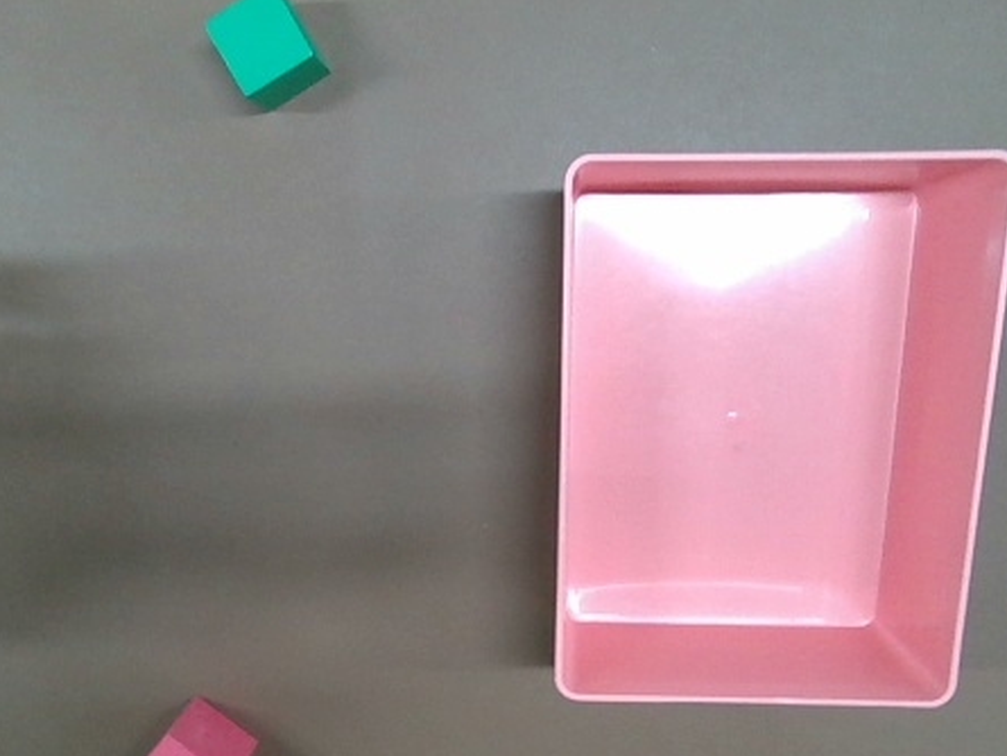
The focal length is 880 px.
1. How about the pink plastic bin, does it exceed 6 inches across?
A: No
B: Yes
B
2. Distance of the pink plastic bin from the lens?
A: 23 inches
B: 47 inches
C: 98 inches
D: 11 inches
A
